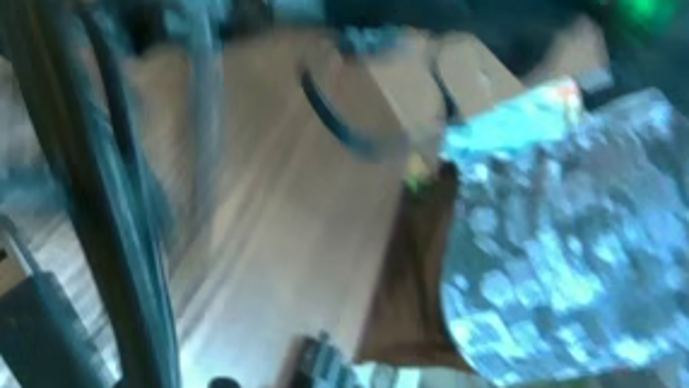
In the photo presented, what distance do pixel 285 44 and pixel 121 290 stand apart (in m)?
0.66

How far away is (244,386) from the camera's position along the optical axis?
19.71 inches

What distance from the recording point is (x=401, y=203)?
0.82 meters

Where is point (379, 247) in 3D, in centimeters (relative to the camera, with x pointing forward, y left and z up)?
(74.1, -2.8, -4.7)

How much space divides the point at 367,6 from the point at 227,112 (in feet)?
1.24

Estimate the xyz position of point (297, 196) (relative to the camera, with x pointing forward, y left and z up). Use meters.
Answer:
(0.639, 0.040, -0.002)

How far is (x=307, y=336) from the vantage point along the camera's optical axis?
1.914ft

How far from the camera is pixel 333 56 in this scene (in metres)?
0.80

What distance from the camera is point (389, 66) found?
87.3cm

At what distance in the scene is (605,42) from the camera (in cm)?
24.0

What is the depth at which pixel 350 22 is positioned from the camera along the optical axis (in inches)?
8.95

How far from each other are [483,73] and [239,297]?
1.447 feet

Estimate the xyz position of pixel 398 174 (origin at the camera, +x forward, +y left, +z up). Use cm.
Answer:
(84.0, -5.2, 2.1)

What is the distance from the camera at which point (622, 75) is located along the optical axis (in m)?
0.23

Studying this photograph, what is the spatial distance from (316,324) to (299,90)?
0.22 metres

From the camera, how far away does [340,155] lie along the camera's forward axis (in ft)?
2.41
